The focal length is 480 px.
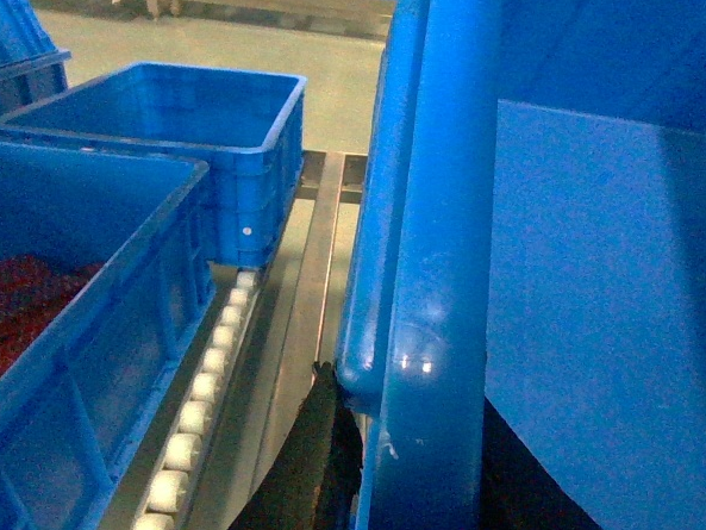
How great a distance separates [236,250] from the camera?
23.24 inches

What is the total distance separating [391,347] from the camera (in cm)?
7.1

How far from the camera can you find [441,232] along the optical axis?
0.078m

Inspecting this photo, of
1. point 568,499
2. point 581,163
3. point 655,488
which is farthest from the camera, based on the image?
point 581,163

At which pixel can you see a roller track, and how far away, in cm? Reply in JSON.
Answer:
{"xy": [199, 393], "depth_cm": 45.8}

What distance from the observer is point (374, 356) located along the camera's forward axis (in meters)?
0.079

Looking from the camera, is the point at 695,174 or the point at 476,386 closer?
the point at 476,386

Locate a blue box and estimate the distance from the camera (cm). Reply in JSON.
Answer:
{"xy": [72, 319], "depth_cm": 28.5}

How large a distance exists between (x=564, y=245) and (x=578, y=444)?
104mm

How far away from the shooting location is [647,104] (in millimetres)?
283

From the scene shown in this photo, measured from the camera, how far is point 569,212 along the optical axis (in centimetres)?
26.7

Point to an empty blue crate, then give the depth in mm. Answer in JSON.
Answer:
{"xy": [169, 131], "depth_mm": 906}

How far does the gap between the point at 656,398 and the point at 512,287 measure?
0.288ft

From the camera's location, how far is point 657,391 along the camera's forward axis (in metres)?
0.237

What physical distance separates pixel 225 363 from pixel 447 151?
1.503 feet

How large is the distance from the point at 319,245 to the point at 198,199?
0.230 m

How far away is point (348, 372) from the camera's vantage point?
0.262 feet

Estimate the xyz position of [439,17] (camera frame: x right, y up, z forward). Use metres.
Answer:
(0.018, 0.051, 0.099)

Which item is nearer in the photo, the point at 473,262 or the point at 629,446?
the point at 473,262

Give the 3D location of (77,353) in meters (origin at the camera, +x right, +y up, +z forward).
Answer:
(-0.168, -0.054, 0.293)
